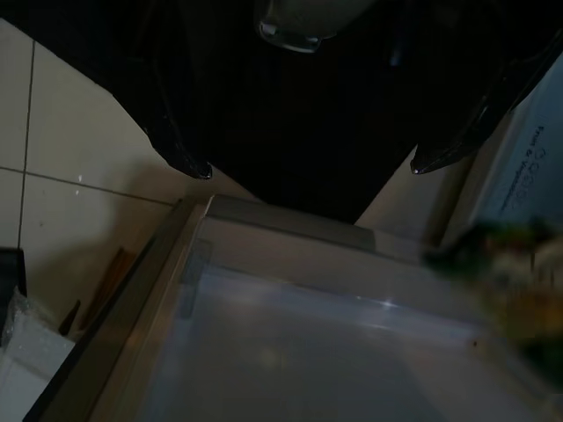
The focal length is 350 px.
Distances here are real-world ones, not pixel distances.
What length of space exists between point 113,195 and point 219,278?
390mm

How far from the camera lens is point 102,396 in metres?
0.185

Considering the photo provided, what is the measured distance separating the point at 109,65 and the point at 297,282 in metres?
0.385

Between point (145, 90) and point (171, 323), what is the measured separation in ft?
0.674

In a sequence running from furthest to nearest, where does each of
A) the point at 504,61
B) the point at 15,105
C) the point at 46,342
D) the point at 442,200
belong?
the point at 442,200
the point at 15,105
the point at 46,342
the point at 504,61

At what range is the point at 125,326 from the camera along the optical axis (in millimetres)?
253

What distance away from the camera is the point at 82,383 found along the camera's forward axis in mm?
196

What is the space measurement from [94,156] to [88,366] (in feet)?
1.766

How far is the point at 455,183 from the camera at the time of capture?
756 mm

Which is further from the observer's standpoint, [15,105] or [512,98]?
[15,105]

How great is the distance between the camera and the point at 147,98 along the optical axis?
76 mm

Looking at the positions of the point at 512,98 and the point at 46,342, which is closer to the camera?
the point at 512,98

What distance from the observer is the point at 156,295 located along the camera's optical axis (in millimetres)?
302

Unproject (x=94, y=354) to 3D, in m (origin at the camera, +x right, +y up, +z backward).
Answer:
(-0.118, -0.087, -0.222)

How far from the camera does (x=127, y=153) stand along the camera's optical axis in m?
0.660

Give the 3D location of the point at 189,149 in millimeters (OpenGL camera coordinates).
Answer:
(-24, 19, -94)

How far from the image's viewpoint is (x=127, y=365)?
8.28 inches

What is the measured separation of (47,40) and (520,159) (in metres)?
0.851

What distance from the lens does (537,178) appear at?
61.3cm

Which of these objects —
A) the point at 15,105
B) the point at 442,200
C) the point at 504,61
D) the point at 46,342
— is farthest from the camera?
the point at 442,200

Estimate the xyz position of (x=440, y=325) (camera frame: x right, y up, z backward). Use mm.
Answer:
(208, -140, -457)

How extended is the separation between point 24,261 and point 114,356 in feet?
2.084

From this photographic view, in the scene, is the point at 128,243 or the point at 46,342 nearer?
the point at 46,342
